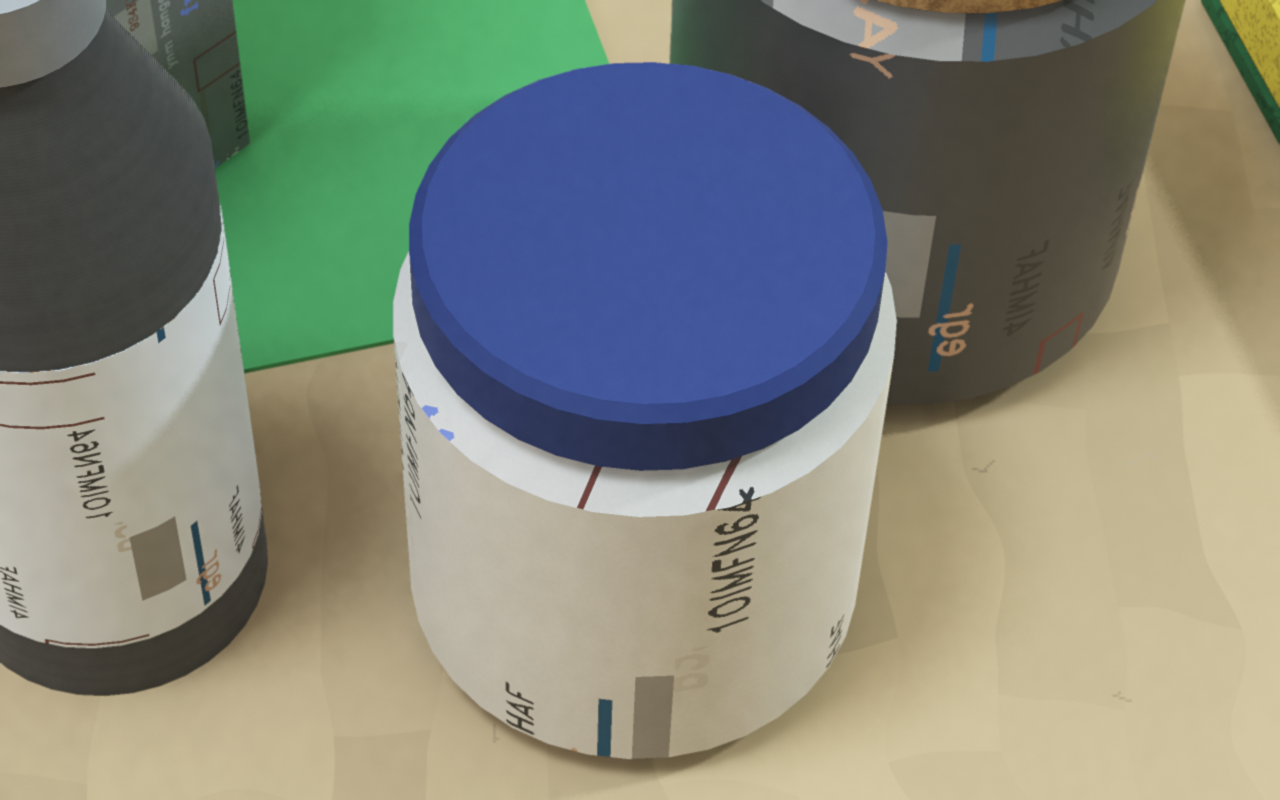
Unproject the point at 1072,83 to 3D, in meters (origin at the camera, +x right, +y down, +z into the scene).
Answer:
(0.068, -0.050, 0.442)

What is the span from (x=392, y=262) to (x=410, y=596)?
0.075m

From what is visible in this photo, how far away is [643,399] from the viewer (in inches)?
15.36

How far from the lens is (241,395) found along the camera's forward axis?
1.456 feet

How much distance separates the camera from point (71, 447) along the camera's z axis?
16.29 inches

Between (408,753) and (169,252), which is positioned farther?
(408,753)

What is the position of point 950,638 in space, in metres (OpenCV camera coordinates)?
(0.053, 0.041, 0.479)

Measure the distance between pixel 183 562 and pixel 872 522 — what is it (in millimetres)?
123

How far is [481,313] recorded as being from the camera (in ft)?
1.309

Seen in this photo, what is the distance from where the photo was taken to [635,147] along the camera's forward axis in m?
0.419

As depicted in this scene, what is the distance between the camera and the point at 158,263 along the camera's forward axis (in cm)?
39.5

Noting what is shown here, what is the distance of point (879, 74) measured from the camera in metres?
0.437

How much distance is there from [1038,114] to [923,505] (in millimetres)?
83

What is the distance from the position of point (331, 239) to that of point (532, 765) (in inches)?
4.72

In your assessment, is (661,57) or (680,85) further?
(661,57)

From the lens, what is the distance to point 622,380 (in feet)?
1.287

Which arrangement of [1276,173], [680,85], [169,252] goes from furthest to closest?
[1276,173] → [680,85] → [169,252]
